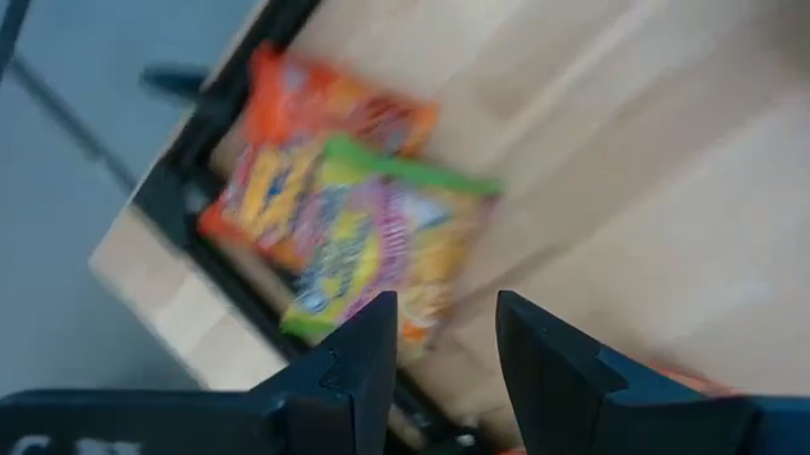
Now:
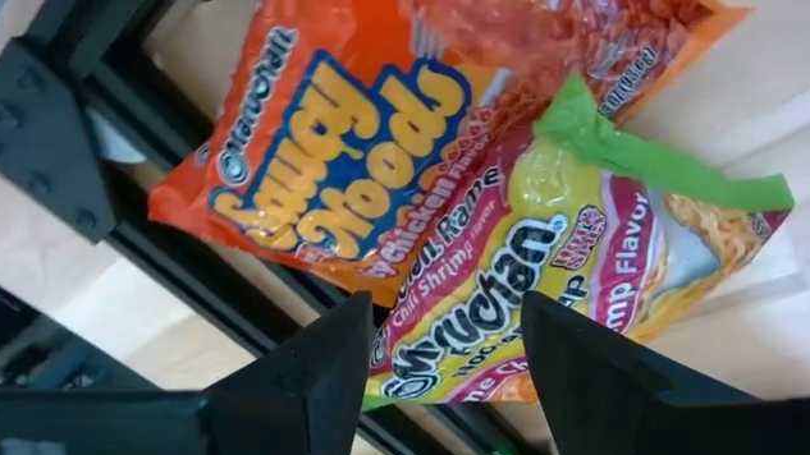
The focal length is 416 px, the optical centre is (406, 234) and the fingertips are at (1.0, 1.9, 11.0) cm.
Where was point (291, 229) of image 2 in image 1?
[257, 223]
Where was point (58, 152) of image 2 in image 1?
[169, 207]
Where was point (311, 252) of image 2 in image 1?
[270, 237]
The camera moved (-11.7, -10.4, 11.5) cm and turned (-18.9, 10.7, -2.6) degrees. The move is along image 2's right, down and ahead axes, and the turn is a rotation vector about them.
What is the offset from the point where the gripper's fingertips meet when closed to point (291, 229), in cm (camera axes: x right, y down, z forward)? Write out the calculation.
In image 1: (257, 223)
Lens distortion: small
With the camera's turn undone = (257, 223) rotated by (18.9, -10.7, 2.6) degrees = (150, 60)
Disparity in y = 60 − 229 = -169 px
Pixels from centre = 60 − 234 = -174 px
Depth = (focal length × move down − pixels from centre × move ahead) / disparity = (416 × (-10.4) − (-174) × 11.5) / (-169) = (-4326.4 − (-2001)) / (-169) = -2325.4 / (-169) = 13.8 cm
Right of the camera = (x − centre x) × depth / focal length = (291 − 406) × 13.8 / 416 = -3.8 cm
Down from the camera = (y − centre y) × depth / focal length = (229 − 234) × 13.8 / 416 = -0.2 cm
Offset = (right, down, depth) − fingertips = (-3.8, -0.2, 13.8) − (1.0, 1.9, 11.0) = (-4.8, -2.1, 2.8) cm
Between the fingers? no
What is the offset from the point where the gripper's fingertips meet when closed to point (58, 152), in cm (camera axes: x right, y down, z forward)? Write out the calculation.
In image 1: (169, 207)
Lens distortion: small
With the camera's turn undone = (169, 207) rotated by (18.9, -10.7, 2.6) degrees = (27, 29)
Disparity in y = 29 − 152 = -123 px
Pixels from centre = 29 − 234 = -205 px
Depth = (focal length × move down − pixels from centre × move ahead) / disparity = (416 × (-10.4) − (-205) × 11.5) / (-123) = (-4326.4 − (-2357.5)) / (-123) = -1968.9 / (-123) = 16.0 cm
Right of the camera ≈ -13.6 cm
Down from the camera ≈ -3.2 cm
Offset = (right, down, depth) − fingertips = (-13.6, -3.2, 16.0) − (1.0, 1.9, 11.0) = (-14.6, -5.1, 5.0) cm
Between the fingers? no
